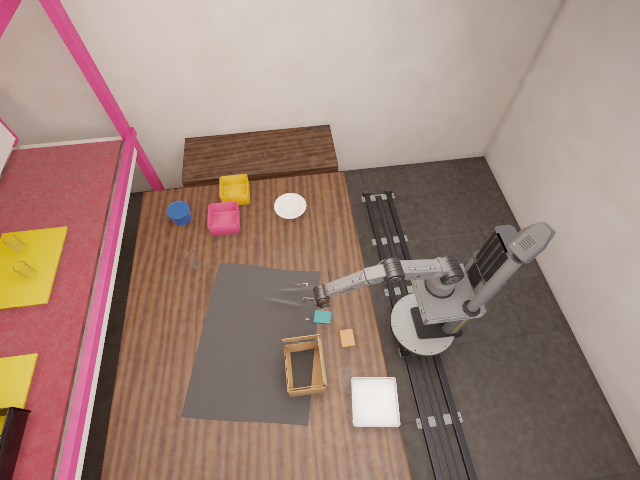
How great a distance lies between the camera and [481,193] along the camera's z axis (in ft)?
11.18

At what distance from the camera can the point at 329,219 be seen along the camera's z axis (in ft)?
7.83

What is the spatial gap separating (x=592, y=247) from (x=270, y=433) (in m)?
2.32

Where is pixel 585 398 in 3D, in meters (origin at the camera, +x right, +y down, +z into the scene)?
(1.780, 1.063, 2.486)

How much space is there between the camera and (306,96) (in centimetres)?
280.1

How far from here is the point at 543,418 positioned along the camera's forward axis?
2.42 meters

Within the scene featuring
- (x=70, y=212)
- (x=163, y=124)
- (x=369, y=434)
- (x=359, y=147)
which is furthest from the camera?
(x=359, y=147)

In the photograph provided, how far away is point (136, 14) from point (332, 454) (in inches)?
102.72

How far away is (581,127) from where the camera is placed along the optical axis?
242.8 centimetres

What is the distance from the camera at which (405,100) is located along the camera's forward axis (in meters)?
2.96

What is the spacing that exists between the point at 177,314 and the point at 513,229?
1.77 metres

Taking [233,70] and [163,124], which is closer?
[233,70]

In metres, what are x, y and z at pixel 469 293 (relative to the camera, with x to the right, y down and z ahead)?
(0.784, 0.281, 1.944)

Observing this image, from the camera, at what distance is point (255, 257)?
224.0cm

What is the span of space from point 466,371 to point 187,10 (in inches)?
115.17

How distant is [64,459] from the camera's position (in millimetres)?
1534

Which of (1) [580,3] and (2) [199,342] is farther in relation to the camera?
(1) [580,3]

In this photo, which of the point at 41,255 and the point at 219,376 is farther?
the point at 41,255

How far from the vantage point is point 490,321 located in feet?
9.08

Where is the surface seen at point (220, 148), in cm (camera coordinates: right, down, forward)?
(-78.3, -72.0, 291.7)

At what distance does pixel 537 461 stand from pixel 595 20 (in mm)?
2712

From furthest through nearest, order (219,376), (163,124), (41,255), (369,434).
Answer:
(163,124)
(41,255)
(219,376)
(369,434)

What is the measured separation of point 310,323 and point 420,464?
1.18 metres
